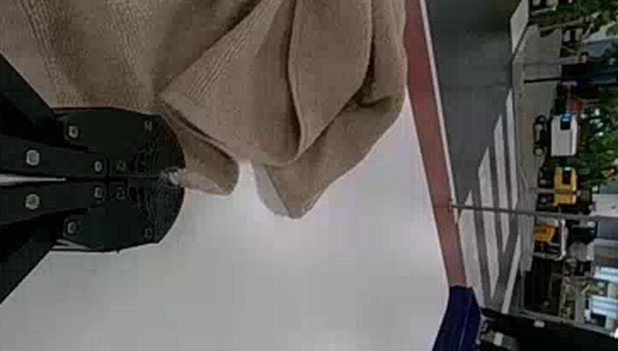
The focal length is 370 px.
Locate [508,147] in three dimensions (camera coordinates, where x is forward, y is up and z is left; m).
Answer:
(5.664, 0.432, -3.071)

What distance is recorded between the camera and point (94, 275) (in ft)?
0.689

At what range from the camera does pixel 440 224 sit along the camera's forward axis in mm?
3236

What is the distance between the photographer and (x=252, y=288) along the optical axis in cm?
31.2

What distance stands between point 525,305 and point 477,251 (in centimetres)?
462.4

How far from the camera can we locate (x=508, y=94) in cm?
551.4

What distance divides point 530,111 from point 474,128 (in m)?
3.878

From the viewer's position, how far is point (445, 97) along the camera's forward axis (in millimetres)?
3231

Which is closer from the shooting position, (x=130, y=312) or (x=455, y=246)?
(x=130, y=312)

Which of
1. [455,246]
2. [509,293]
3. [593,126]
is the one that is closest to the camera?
[455,246]

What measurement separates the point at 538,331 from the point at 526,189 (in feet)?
13.228

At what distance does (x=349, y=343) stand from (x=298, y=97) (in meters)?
0.314

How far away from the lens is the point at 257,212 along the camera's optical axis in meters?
0.313

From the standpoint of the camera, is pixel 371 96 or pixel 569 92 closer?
pixel 371 96

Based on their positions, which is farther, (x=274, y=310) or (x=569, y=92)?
(x=569, y=92)

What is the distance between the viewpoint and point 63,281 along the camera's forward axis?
0.197 metres

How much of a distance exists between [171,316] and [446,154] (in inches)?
131.92

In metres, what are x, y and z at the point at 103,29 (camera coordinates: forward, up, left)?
(0.196, 0.078, 0.110)

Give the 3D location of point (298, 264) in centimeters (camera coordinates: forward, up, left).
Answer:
(35.9, -8.7, 1.0)

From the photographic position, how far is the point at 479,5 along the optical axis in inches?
159.55

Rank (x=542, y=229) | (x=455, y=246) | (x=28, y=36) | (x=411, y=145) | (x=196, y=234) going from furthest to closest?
1. (x=542, y=229)
2. (x=455, y=246)
3. (x=411, y=145)
4. (x=196, y=234)
5. (x=28, y=36)

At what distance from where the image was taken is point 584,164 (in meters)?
8.537

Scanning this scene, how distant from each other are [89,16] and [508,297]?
7.551m
